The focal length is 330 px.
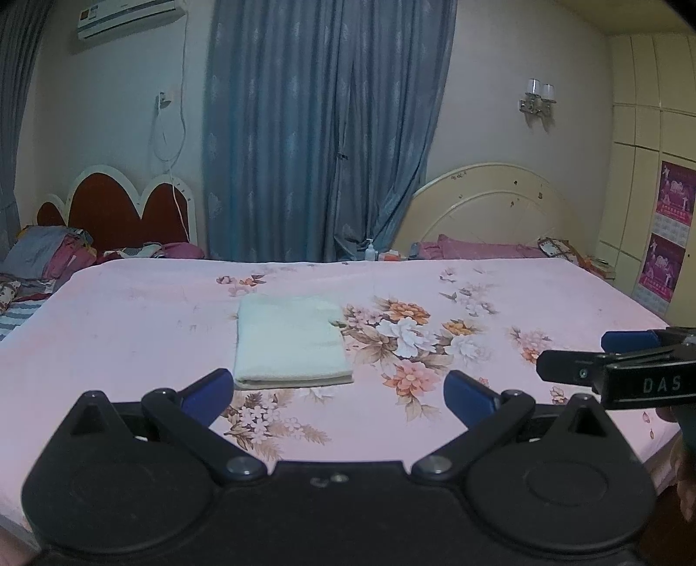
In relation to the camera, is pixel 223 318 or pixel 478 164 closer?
pixel 223 318

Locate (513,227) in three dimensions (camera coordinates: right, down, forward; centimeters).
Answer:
(129.1, -51.5, 214.2)

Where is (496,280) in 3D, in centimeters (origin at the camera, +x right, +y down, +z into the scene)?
(48.9, -4.8, 93.6)

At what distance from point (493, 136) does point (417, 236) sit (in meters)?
0.92

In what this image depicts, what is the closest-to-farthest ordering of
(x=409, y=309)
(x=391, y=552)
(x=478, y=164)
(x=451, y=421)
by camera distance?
1. (x=391, y=552)
2. (x=451, y=421)
3. (x=409, y=309)
4. (x=478, y=164)

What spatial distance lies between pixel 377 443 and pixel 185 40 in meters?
2.27

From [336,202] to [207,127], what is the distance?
3.093 feet

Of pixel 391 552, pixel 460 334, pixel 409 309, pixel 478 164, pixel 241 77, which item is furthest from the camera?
pixel 478 164

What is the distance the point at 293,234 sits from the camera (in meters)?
1.97

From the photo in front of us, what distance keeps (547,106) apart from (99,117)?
3188 millimetres

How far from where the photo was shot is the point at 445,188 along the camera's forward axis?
6.530 feet

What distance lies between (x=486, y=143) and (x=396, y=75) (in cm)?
76.5

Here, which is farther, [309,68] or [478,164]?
[478,164]

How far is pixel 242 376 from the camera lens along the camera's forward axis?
50.6cm

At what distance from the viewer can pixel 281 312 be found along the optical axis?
0.71 m

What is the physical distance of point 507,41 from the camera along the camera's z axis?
5.071 feet

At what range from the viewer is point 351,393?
494 millimetres

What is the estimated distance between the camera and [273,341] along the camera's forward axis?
2.008ft

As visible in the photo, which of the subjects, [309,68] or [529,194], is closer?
[309,68]

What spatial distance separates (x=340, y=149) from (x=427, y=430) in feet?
5.65

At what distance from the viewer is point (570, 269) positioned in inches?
40.44

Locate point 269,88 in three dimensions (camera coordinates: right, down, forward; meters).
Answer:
(-0.418, -1.206, 1.567)

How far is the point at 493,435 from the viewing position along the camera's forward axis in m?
0.07
